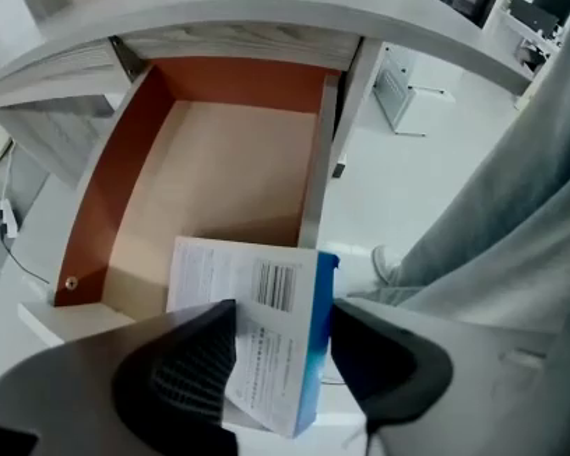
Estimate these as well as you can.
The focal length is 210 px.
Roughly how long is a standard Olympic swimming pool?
50 metres
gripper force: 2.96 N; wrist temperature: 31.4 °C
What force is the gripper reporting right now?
2.96 N
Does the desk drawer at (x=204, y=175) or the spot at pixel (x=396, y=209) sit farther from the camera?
Probably the spot at pixel (x=396, y=209).
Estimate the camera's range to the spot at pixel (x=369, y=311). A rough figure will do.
8 centimetres.
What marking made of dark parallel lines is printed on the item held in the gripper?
a barcode
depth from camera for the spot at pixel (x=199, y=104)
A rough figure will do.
I'd say 17 centimetres.
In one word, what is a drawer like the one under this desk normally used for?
storage
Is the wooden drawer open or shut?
it's open
